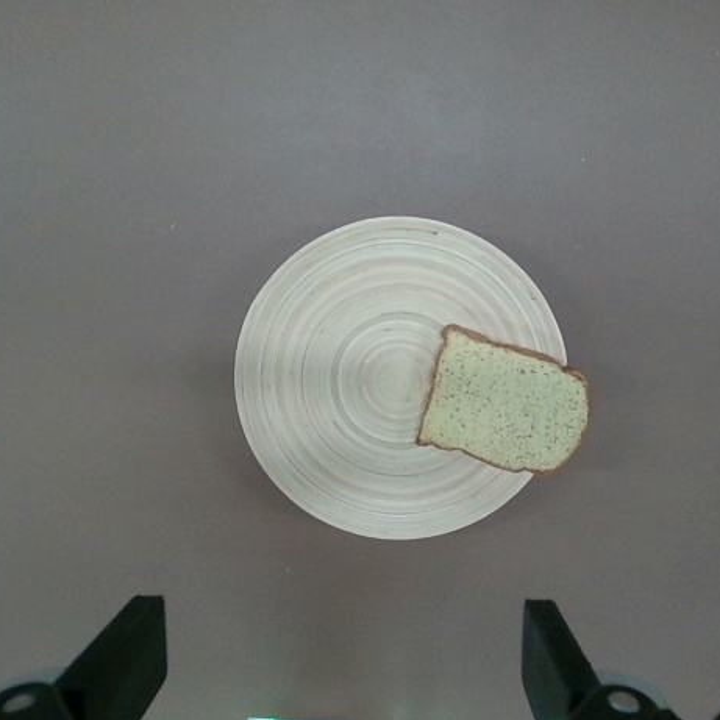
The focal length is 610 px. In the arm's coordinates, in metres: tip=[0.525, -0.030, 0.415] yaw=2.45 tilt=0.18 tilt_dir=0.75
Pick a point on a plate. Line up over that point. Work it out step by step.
Plate: at (335, 391)
Spot straight below the gripper: (384, 330)
Offset right in the picture ≈ -0.047 m
Offset up in the picture ≈ -0.057 m
Picture right, in the arm's axes = (cos(yaw), sin(yaw)) = (cos(2.45), sin(2.45)) = (-0.770, 0.638)
Picture up, in the arm's axes = (-sin(yaw), cos(yaw)) = (-0.638, -0.770)
Move = offset right · picture right + offset up · picture up = -0.047 · (-0.770, 0.638) + (-0.057) · (-0.638, -0.770) = (0.073, 0.014) m
New position = tip + move = (0.525, -0.030) + (0.073, 0.014) = (0.598, -0.016) m
Distance to move = √(0.073² + 0.014²) = 0.074 m
Lined up to begin with (within 0.02 m)? 0.074 ≥ 0.02, so no
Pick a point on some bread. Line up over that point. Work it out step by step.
Bread: at (503, 400)
Spot straight below the gripper: (384, 330)
Offset right in the picture ≈ 0.106 m
Offset up in the picture ≈ -0.058 m
Picture right, in the arm's axes = (cos(yaw), sin(yaw)) = (cos(2.45), sin(2.45)) = (-0.770, 0.638)
Picture up, in the arm's axes = (-sin(yaw), cos(yaw)) = (-0.638, -0.770)
Move = offset right · picture right + offset up · picture up = 0.106 · (-0.770, 0.638) + (-0.058) · (-0.638, -0.770) = (-0.045, 0.112) m
New position = tip + move = (0.525, -0.030) + (-0.045, 0.112) = (0.480, 0.082) m
Distance to move = √((-0.045)² + 0.112²) = 0.121 m
Lined up to begin with (within 0.02 m)? 0.121 ≥ 0.02, so no
